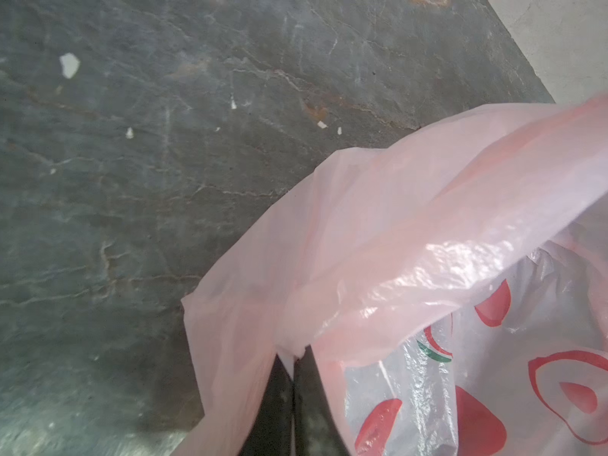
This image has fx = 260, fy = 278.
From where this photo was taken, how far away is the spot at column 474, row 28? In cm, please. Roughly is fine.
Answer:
Roughly 27 cm from the viewpoint.
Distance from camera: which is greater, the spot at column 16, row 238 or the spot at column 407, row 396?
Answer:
It would be the spot at column 407, row 396.
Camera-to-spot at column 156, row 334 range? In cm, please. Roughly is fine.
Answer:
About 11 cm from the camera.
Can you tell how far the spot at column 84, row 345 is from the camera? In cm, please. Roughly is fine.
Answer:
I'd say 10 cm.
